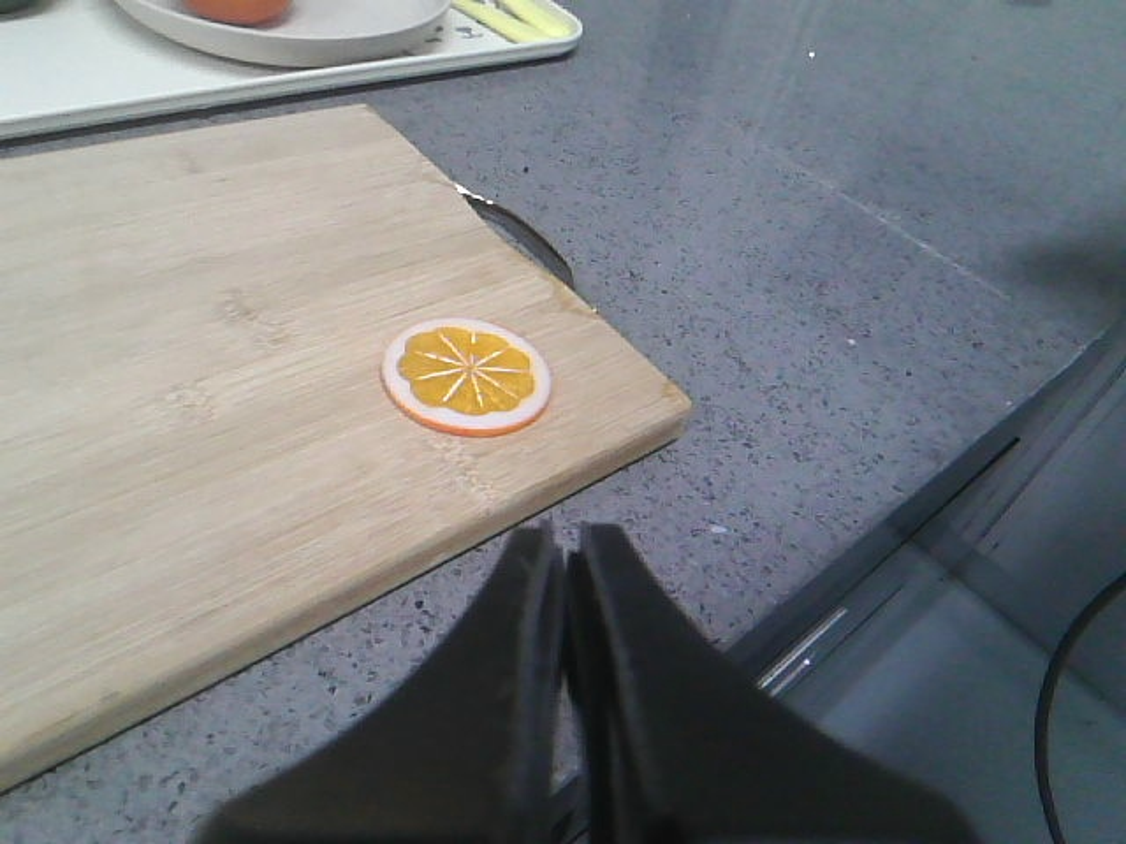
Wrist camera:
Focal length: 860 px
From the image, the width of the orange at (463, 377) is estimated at 58 mm.
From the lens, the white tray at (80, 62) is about 437 mm away.
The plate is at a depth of 449 mm.
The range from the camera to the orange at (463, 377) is 296 mm.
